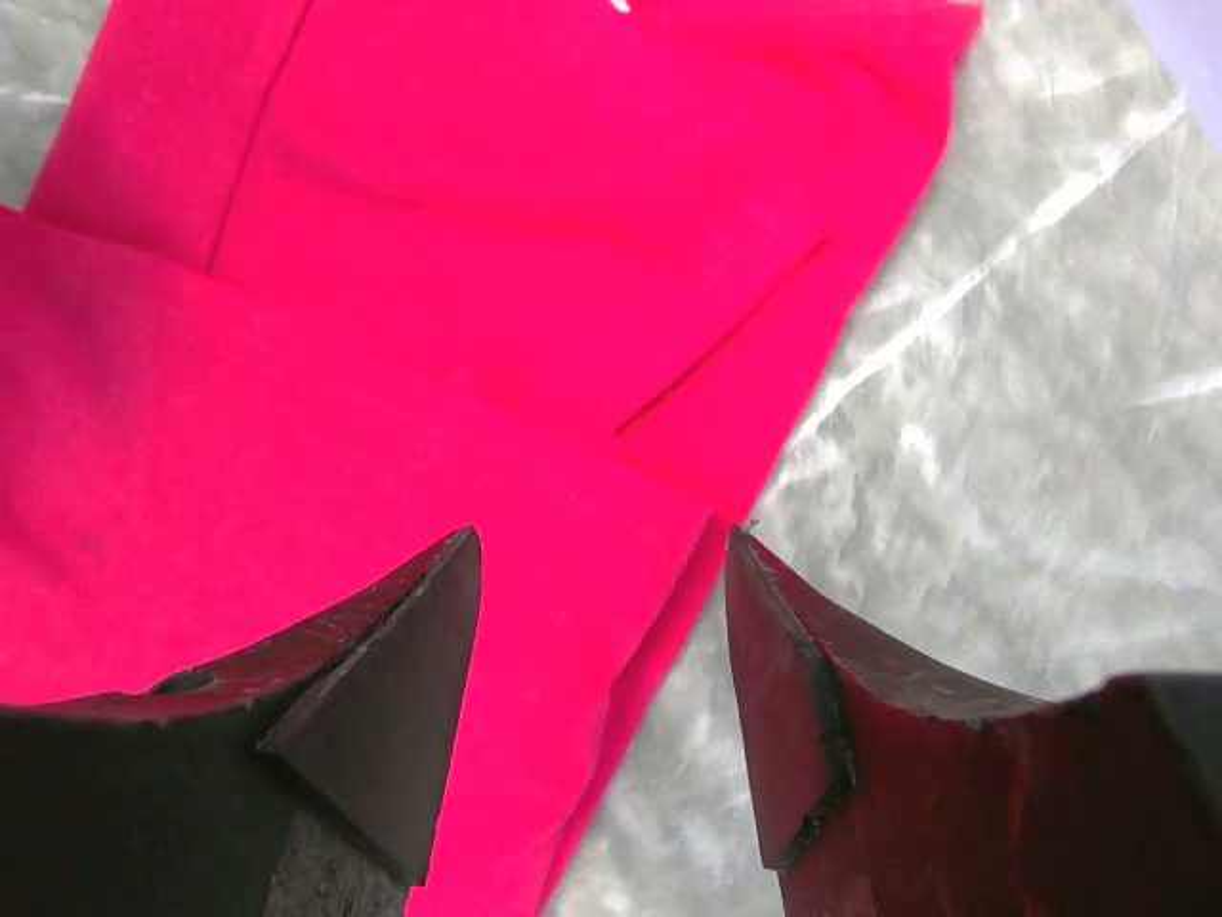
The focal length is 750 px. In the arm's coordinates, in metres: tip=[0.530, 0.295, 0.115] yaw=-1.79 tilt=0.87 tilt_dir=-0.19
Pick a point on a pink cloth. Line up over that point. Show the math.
Pink cloth: at (516, 268)
Where the gripper would land: (622, 513)
Gap right in the image ≈ -0.033 m
Gap up in the image ≈ 0.076 m
Image right, in the arm's axes = (cos(yaw), sin(yaw)) = (cos(-1.79), sin(-1.79)) = (-0.217, -0.976)
Image up, in the arm's axes = (-sin(yaw), cos(yaw)) = (0.976, -0.217)
Move = gap right * image right + gap up * image up = -0.033 * (-0.217, -0.976) + 0.076 * (0.976, -0.217) = (0.081, 0.016) m
Target = tip + move = (0.530, 0.295) + (0.081, 0.016) = (0.611, 0.311) m
Distance to move = sqrt(0.081^2 + 0.016^2) = 0.083 m
Lined up already (within 0.02 m)? 0.083 >= 0.02, so no
